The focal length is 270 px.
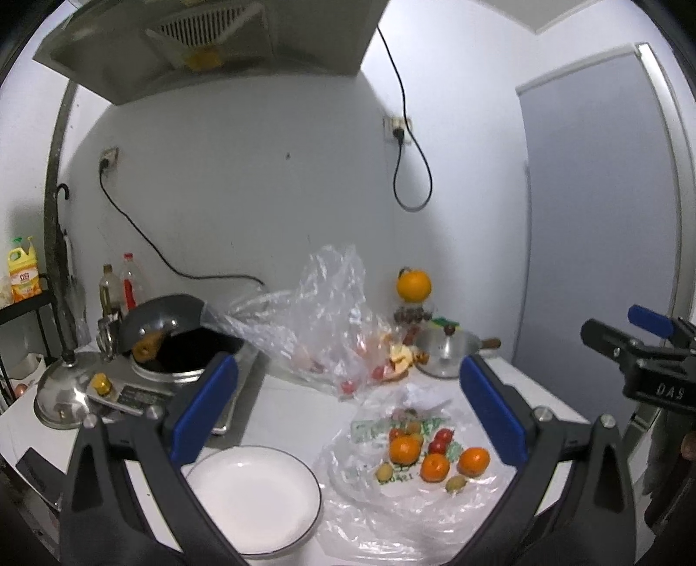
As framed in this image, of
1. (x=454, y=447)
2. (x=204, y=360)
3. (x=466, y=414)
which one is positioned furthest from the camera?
(x=204, y=360)

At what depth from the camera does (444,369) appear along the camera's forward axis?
52.8cm

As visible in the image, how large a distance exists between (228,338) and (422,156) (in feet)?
2.281

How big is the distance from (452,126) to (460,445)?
911mm

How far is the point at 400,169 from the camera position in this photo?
754 mm

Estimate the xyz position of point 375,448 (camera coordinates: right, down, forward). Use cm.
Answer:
(4.4, 25.5, 34.8)

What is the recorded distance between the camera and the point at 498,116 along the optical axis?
0.767 m

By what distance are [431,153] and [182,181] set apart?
785 millimetres

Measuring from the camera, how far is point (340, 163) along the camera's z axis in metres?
0.725

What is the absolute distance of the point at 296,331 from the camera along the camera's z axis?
47.1 centimetres

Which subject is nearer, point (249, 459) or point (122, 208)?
point (249, 459)

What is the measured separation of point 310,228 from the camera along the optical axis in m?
0.747

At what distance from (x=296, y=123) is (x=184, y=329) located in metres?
0.634

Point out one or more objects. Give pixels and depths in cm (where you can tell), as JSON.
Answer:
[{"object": "steel lid", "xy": [65, 392]}, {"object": "induction cooker", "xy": [183, 344], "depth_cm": 45.4}, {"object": "empty white plate", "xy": [250, 496], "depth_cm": 24.0}, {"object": "flattened clear plastic bag", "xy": [405, 514]}]

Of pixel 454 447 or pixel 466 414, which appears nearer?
pixel 454 447

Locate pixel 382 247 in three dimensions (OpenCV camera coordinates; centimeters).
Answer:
(10.7, -10.2, 78.7)

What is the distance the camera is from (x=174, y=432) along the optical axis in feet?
0.197

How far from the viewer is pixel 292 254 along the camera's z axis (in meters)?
0.751
